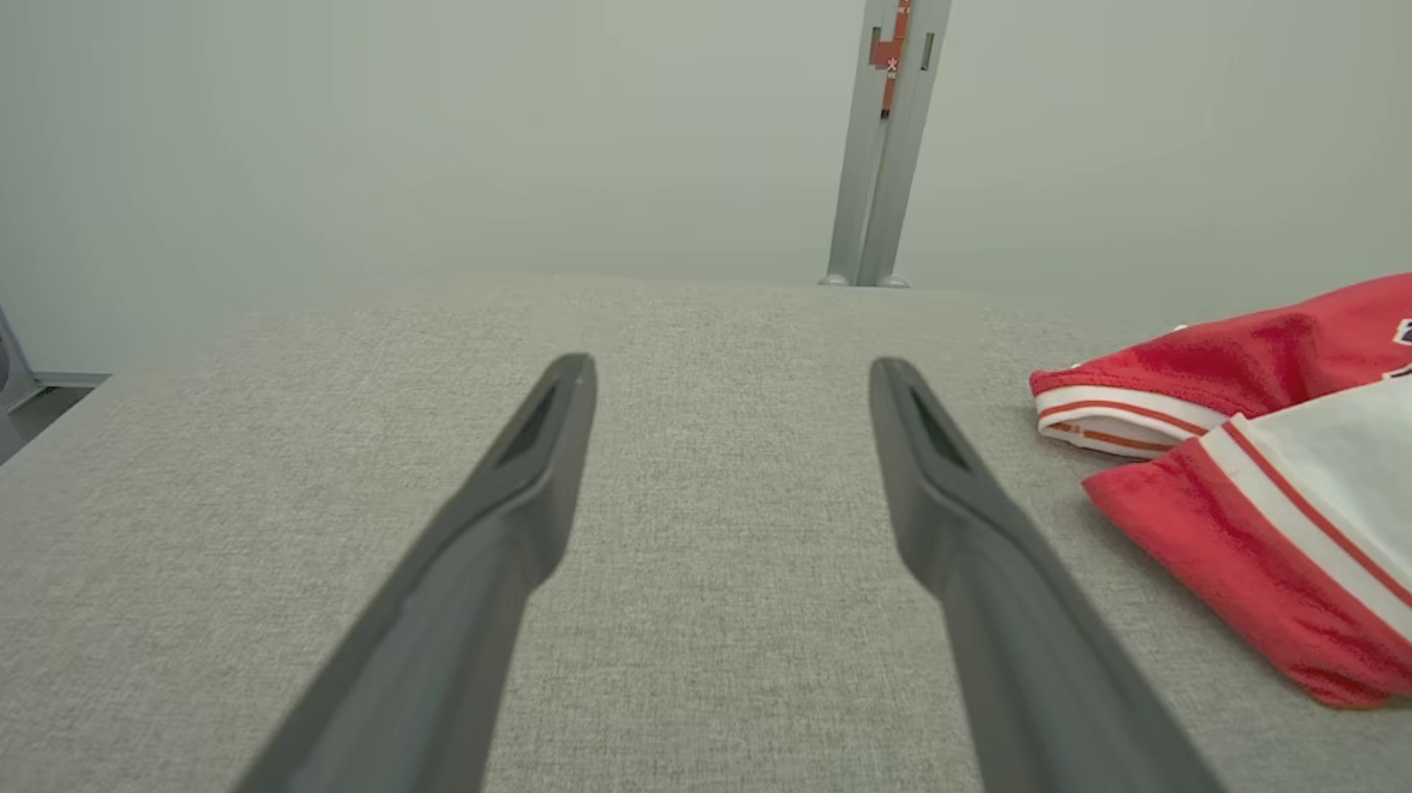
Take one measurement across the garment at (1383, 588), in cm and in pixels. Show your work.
Actual span ≈ 9.4 cm
Edges: (1334, 394), (1410, 694)
Span in the image = √((1410 - 1334)² + (694 - 394)²) = 309 px
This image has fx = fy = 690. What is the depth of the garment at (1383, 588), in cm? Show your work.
Distance = focal length · actual span / span in the image = 690 · 9.4 / 309 = 21.0 cm
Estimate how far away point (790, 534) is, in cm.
25.6
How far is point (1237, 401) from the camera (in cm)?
26.2
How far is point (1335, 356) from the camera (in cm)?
23.5
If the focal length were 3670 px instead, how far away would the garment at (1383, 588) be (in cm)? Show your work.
Distance = focal length · actual span / span in the image = 3670 · 9.4 / 309 = 111.6 cm
